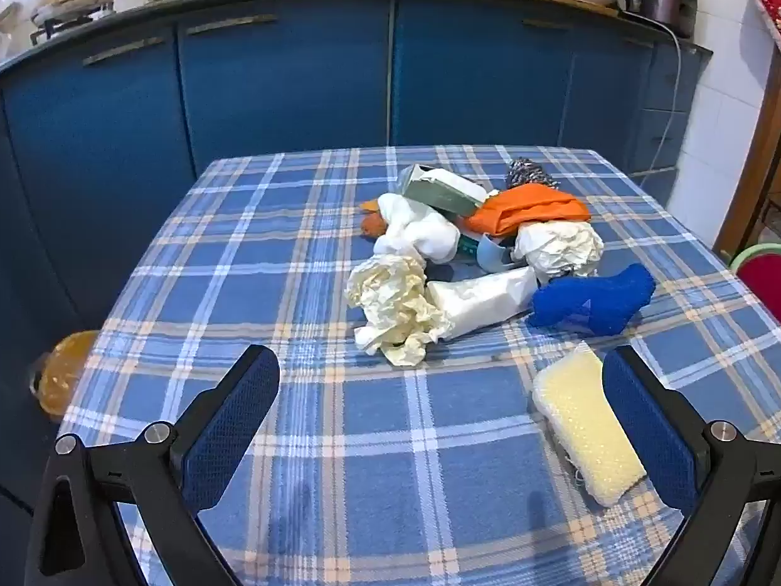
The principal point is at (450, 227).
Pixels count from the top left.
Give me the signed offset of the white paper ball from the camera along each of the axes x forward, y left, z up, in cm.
(26.1, -8.3, -0.8)

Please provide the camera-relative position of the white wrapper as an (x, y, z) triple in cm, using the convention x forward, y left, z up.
(24.1, -2.6, -4.0)

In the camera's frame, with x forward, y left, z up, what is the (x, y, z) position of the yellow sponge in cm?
(16.7, -7.0, -9.4)

